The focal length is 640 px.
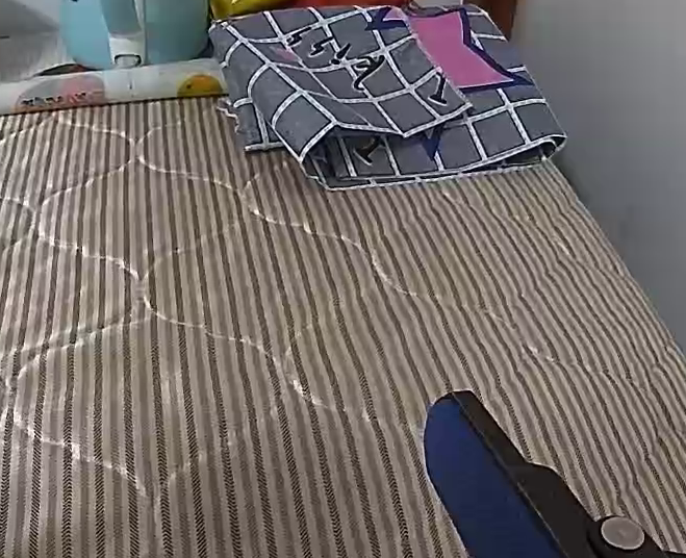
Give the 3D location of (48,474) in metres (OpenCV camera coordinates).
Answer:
(-0.140, 0.100, 0.283)

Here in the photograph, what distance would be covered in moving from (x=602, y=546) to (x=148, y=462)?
0.864ft

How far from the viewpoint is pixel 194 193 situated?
0.451 metres

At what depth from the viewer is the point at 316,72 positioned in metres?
0.500

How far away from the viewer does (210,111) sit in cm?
53.0

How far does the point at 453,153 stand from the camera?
20.07 inches

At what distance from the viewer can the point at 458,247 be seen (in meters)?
0.446

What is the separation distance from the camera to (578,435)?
34.9 cm

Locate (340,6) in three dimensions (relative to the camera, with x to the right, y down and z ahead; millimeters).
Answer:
(6, -236, 531)

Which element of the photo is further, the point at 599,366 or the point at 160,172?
the point at 160,172

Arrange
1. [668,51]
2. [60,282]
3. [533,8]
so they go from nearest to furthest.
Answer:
[60,282] < [668,51] < [533,8]

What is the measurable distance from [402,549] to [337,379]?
0.104 meters

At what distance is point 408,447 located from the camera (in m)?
0.331

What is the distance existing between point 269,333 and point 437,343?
0.333 ft

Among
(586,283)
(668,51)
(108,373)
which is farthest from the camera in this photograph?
(668,51)

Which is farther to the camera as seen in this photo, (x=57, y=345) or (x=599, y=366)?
(x=599, y=366)

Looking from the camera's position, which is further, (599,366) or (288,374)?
(599,366)

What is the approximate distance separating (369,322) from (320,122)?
14.2cm

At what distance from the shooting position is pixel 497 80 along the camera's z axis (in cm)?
53.5

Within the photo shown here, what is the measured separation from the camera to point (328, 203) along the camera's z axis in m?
0.460

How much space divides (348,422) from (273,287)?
106mm

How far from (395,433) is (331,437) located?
0.113 ft

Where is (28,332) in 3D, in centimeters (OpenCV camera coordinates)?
(-18.2, 3.5, 34.4)
